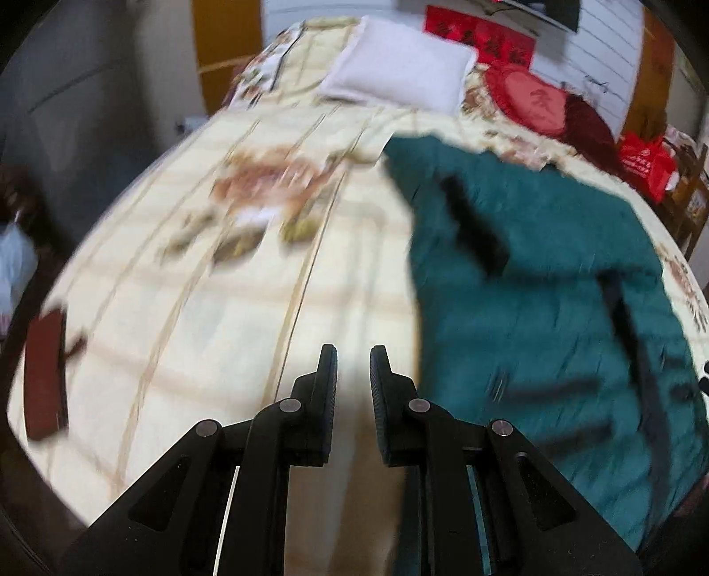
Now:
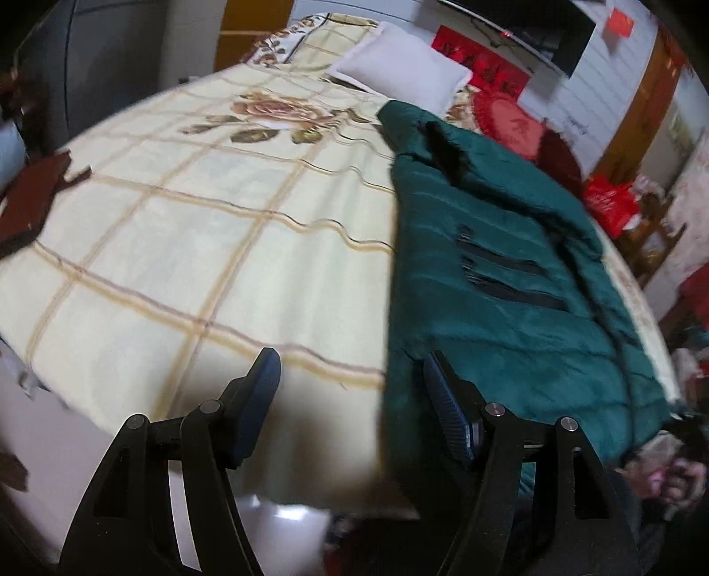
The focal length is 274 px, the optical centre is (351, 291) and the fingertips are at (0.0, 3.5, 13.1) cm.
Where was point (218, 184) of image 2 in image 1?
[206, 362]
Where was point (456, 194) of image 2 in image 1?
[492, 299]
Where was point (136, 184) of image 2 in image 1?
[130, 365]
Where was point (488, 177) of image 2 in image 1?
[531, 259]
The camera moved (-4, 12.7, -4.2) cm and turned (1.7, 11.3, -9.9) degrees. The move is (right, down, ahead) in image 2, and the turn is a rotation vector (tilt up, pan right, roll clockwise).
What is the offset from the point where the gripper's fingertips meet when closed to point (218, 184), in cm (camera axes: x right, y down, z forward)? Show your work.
In image 1: (206, 362)
Lens distortion: too large to triangulate
Depth ≈ 19.9 cm
Right of the camera ≈ -11.2 cm
Down from the camera ≈ -9.1 cm
Offset = (right, down, depth) - fingertips = (-11.2, -9.1, 19.9) - (0.0, 3.5, 13.1) = (-11.2, -12.6, 6.8) cm
Between the fingers? no
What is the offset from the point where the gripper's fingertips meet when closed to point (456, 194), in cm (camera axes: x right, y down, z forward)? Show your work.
In image 1: (492, 299)
Lens distortion: too large to triangulate
Depth ≈ 25.9 cm
Right of the camera ≈ 11.0 cm
Down from the camera ≈ -10.2 cm
Offset = (right, down, depth) - fingertips = (11.0, -10.2, 25.9) - (0.0, 3.5, 13.1) = (11.0, -13.7, 12.8) cm
Between the fingers? no
